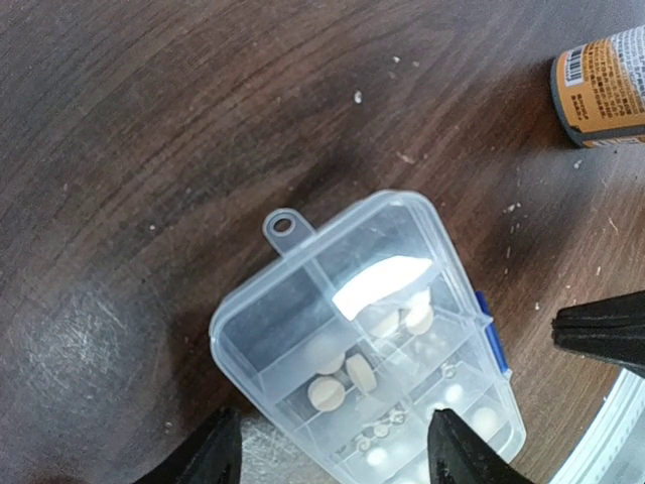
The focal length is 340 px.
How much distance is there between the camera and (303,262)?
0.086 meters

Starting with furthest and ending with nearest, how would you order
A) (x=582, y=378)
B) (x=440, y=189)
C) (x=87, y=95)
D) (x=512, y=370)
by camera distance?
(x=582, y=378), (x=512, y=370), (x=440, y=189), (x=87, y=95)

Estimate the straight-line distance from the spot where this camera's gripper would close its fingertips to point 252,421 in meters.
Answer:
0.027

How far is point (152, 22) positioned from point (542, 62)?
0.542 feet

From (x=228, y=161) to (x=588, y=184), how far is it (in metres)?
0.175

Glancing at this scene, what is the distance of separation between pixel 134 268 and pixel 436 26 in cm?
13.1

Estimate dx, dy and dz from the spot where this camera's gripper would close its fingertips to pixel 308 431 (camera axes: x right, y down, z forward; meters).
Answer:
(-0.008, 0.004, 0.005)

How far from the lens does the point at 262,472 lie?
0.328 ft

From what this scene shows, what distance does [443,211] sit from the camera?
112 millimetres

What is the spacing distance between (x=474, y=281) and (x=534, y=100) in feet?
0.290

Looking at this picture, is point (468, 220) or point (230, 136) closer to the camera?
point (230, 136)

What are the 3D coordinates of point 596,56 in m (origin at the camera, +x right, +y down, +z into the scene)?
(0.114, -0.084, 0.099)

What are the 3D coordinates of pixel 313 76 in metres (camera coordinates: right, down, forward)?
(-0.005, -0.053, 0.092)

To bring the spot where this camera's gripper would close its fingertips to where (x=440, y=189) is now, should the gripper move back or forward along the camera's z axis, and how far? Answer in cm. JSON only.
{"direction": "forward", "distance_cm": 1.8}

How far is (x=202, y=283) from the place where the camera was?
0.290 feet

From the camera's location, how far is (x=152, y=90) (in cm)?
7.8

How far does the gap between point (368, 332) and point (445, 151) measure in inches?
2.61

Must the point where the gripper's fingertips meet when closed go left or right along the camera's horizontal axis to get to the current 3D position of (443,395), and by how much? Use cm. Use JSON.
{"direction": "right", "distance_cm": 4.1}

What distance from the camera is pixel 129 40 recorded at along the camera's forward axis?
0.073 meters

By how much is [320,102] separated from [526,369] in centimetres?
14.8

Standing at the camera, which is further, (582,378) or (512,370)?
(582,378)

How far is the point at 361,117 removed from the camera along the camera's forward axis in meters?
0.098

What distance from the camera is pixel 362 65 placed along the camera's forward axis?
9.7cm

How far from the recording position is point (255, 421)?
0.097 m

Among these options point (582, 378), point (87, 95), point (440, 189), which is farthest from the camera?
point (582, 378)

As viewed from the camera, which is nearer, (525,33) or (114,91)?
(114,91)

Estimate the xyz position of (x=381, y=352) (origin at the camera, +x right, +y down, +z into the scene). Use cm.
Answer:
(1.6, 3.2, 10.4)
